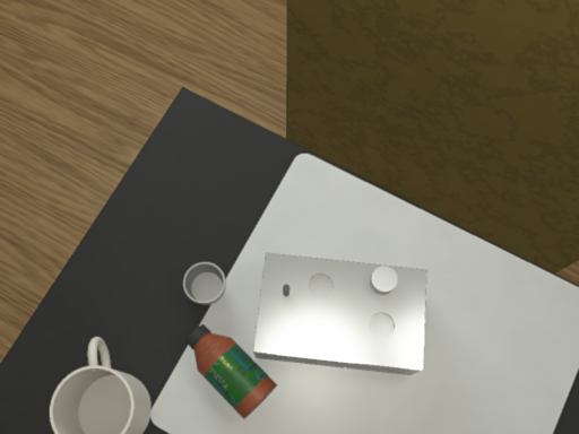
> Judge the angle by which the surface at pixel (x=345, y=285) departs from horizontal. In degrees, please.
around 0°
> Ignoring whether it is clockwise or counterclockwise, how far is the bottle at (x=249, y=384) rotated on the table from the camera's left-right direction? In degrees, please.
around 45°
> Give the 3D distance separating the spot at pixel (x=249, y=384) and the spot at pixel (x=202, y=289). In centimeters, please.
around 14 centimetres
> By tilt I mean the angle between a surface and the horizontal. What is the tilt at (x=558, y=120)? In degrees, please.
around 90°
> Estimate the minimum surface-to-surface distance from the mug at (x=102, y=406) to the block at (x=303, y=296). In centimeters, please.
around 14 centimetres
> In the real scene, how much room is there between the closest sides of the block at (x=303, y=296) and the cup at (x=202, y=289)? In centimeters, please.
around 5 centimetres
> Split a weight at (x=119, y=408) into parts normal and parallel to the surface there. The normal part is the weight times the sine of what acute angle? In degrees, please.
around 90°
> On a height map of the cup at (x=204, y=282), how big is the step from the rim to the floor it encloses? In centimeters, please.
around 3 centimetres
